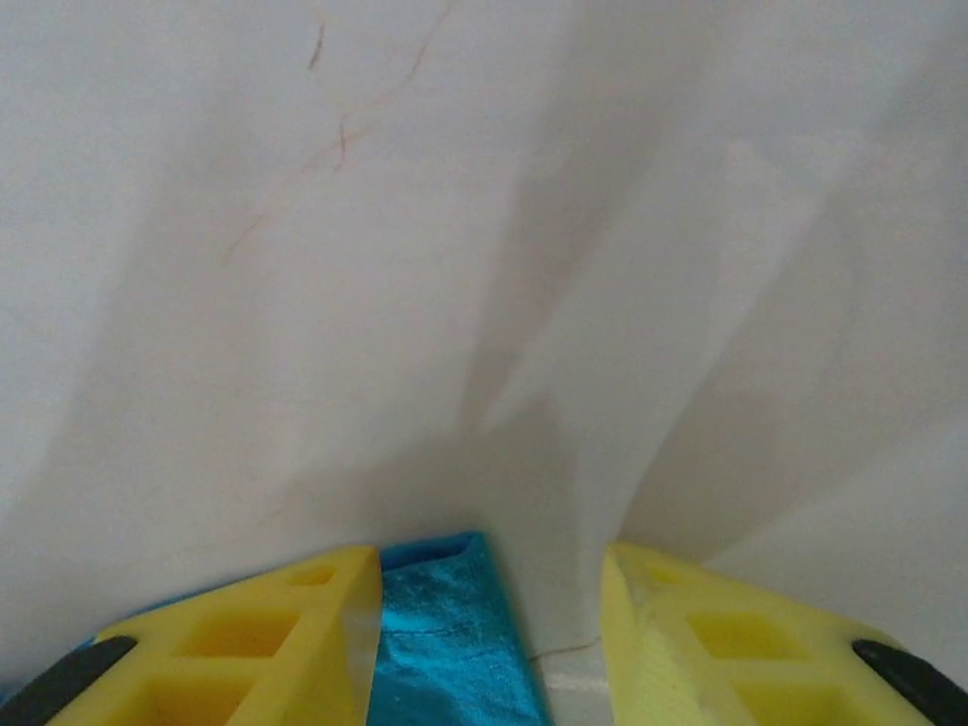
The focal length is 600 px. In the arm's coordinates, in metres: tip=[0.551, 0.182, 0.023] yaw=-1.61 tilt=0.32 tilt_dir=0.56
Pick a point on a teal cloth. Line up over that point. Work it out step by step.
Teal cloth: pixel (451, 661)
Going straight down, the gripper lands at: (490, 573)
Offset right in the picture ≈ -0.007 m
Offset up in the picture ≈ -0.018 m
Picture right, in the arm's axes = (cos(yaw), sin(yaw)) = (cos(-1.61), sin(-1.61)) = (-0.039, -0.999)
Picture up, in the arm's axes = (-sin(yaw), cos(yaw)) = (0.999, -0.039)
Move = offset right * picture right + offset up * picture up = -0.007 * (-0.039, -0.999) + (-0.018) * (0.999, -0.039) = (-0.018, 0.008) m
New position = tip + move = (0.551, 0.182) + (-0.018, 0.008) = (0.533, 0.190) m
Length of the move = sqrt((-0.018)^2 + 0.008^2) = 0.01970 m
Lined up before moving (within 0.02 m)? 0.01970 < 0.02, so yes
